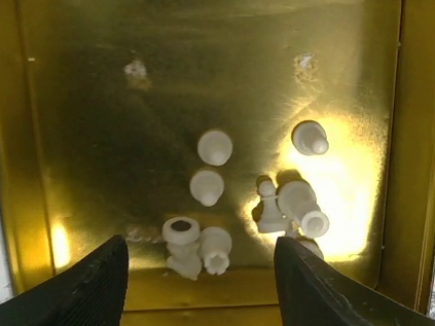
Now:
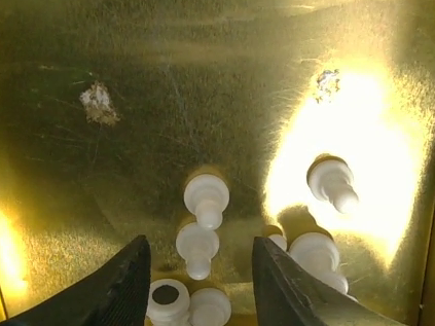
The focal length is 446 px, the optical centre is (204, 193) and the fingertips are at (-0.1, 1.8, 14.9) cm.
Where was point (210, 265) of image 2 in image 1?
[217, 203]
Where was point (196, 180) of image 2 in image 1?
[208, 134]
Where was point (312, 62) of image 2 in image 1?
[294, 47]
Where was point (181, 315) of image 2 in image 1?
[192, 244]
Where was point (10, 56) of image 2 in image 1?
[75, 36]
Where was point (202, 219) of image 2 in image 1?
[211, 165]
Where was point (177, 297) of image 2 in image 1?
[190, 228]
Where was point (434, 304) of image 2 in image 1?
[391, 247]
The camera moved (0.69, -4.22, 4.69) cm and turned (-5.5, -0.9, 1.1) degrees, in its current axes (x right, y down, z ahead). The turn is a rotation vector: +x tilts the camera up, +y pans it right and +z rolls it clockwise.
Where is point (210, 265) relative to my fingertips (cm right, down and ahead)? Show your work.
In image 1: (217, 203)
Lens distortion: small
With the camera's turn undone = (217, 203) rotated by (5.5, 0.9, -1.1) degrees = (224, 160)
Disparity in y = 160 - 265 = -105 px
Pixels from centre = 160 - 193 = -33 px
Depth = (focal length * move down - pixels from centre * move ahead) / disparity = (446 * (-4.22) - (-33) * 4.69) / (-105) = (-1882.12 - (-154.77)) / (-105) = -1727.35 / (-105) = 16.5 cm
Right of the camera = (x - centre x) * depth / focal length = (210 - 204) * 16.5 / 446 = 0.2 cm
Down from the camera = (y - centre y) * depth / focal length = (265 - 193) * 16.5 / 446 = 2.7 cm
From the fingertips = (right, down, depth) - fingertips = (0.2, 2.7, 16.5) - (-0.1, 1.8, 14.9) = (0.3, 0.9, 1.6) cm
Between the fingers? maybe
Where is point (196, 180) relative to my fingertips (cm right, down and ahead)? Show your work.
In image 1: (208, 134)
Lens distortion: small
With the camera's turn undone = (208, 134) rotated by (5.5, 0.9, -1.1) degrees = (214, 90)
Disparity in y = 90 - 180 = -90 px
Pixels from centre = 90 - 193 = -103 px
Depth = (focal length * move down - pixels from centre * move ahead) / disparity = (446 * (-4.22) - (-103) * 4.69) / (-90) = (-1882.12 - (-483.07)) / (-90) = -1399.05 / (-90) = 15.5 cm
Right of the camera = (x - centre x) * depth / focal length = (196 - 204) * 15.5 / 446 = -0.3 cm
Down from the camera = (y - centre y) * depth / focal length = (180 - 193) * 15.5 / 446 = -0.5 cm
From the fingertips = (right, down, depth) - fingertips = (-0.3, -0.5, 15.5) - (-0.1, 1.8, 14.9) = (-0.2, -2.3, 0.6) cm
Between the fingers? no
